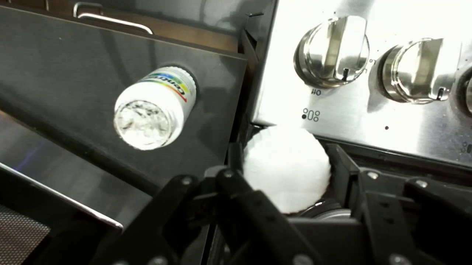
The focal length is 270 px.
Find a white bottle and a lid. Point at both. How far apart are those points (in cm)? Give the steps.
White bottle: pixel (151, 110), depth ≈ 19.4 cm
Lid: pixel (285, 172), depth ≈ 15.8 cm
Offset in the image plane ≈ 9.8 cm
Depth offset = 19.4 − 15.8 = 3.6 cm
Distance = √(offset in the image plane² + depth offset²) = √(9.8² + 3.6²) = 10.4 cm
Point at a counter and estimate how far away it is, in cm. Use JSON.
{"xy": [74, 55], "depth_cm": 28.0}
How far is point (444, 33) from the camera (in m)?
0.221
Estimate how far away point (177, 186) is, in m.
0.113
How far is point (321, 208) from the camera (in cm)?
29.1
